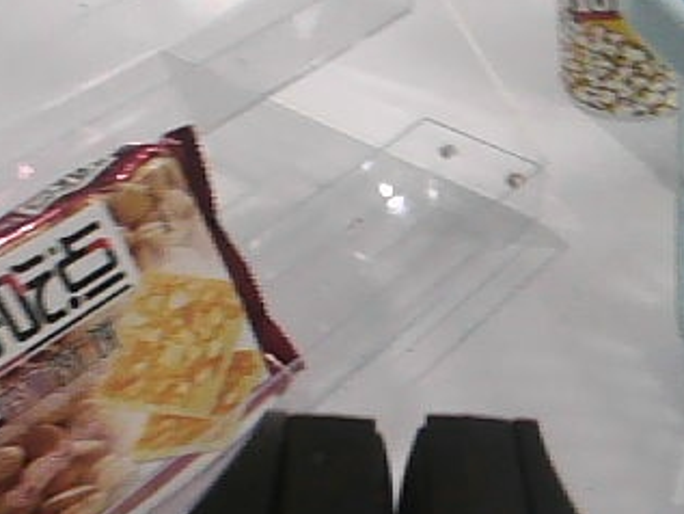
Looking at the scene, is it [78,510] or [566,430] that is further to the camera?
[566,430]

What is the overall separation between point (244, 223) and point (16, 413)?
22.4cm

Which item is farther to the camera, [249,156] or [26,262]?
[249,156]

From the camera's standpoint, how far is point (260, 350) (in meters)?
0.44

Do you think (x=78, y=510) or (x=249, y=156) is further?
(x=249, y=156)

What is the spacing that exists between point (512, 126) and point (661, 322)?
181mm

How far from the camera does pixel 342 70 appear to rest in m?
0.69

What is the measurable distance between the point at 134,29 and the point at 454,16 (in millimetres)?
224

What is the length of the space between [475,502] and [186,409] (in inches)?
12.92

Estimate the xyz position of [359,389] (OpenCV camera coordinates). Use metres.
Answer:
(0.008, 0.059, 0.469)

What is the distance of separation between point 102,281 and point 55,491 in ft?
0.25

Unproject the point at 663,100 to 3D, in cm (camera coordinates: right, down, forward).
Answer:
(18.6, -9.1, 60.5)

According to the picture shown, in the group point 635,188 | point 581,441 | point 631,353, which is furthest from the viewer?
point 635,188

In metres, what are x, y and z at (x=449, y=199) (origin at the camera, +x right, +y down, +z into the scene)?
(0.059, -0.031, 0.572)

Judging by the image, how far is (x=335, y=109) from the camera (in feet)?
2.15

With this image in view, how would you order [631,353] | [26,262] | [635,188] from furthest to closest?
[635,188] > [631,353] > [26,262]

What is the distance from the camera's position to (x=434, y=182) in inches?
23.03

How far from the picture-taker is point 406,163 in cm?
60.2

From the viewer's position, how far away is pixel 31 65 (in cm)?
72.7

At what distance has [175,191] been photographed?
1.317 ft

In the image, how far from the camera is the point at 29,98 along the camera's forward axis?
694mm

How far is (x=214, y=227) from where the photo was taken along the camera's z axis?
0.42m

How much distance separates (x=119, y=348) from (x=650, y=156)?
1.095 ft
